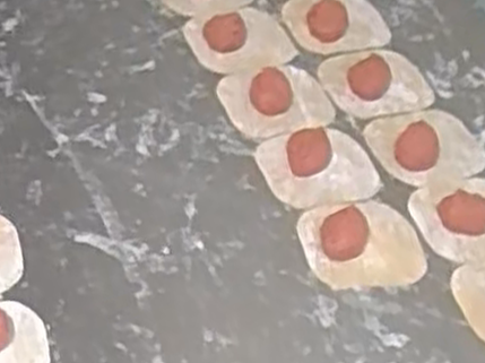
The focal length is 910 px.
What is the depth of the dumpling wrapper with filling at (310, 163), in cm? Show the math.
Edge pixels: (258, 168), (375, 168)
Real span ~ 8.7 cm
Span in the image = 375 - 258 = 117 px
Distance from the camera = focal length * real span / span in the image = 910 * 8.7 / 117 = 67.7 cm
